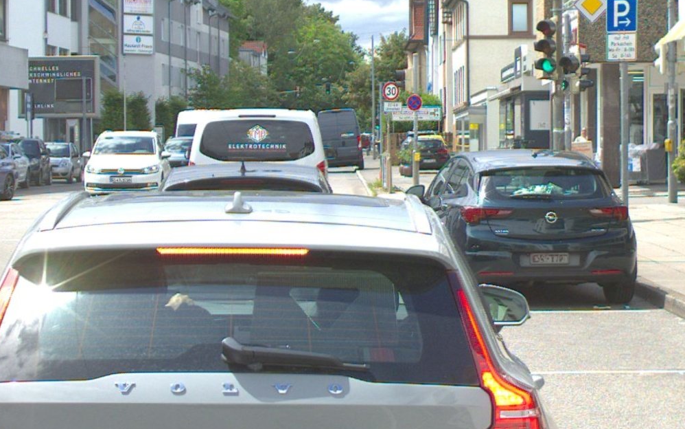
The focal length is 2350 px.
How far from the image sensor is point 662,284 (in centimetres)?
2338

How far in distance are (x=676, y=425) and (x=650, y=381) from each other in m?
2.39

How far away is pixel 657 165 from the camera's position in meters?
55.2

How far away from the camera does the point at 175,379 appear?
20.3 ft

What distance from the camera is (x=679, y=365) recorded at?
17.0 metres

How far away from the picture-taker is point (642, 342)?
61.1 feet

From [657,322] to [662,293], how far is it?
2433mm

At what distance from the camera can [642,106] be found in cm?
5869

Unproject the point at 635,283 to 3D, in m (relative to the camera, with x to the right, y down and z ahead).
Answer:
(2.75, 0.65, 22.08)

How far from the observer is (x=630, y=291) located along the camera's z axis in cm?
2237

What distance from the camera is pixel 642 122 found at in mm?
53855

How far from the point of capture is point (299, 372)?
7.34 m

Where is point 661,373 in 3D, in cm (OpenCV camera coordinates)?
(225, 111, 1659)

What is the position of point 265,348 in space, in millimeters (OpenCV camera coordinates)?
(-244, 422, 7444)
